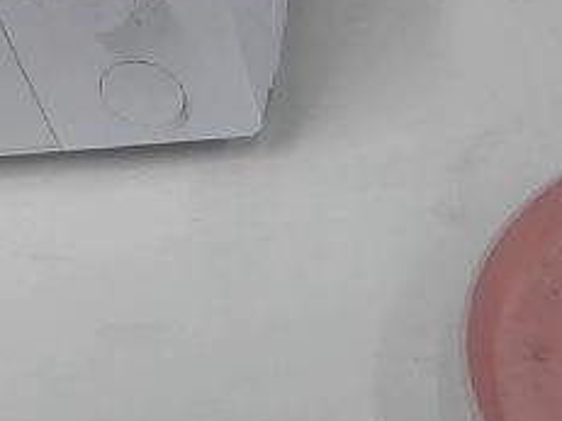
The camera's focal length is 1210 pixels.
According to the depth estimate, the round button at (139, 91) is 51 centimeters from the camera.
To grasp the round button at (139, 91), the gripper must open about 3 centimeters.
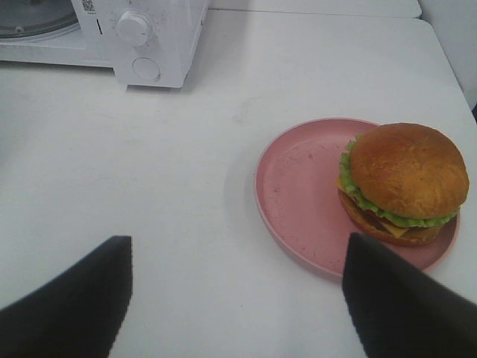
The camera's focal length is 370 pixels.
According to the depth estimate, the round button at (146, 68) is 50 centimeters from the camera.
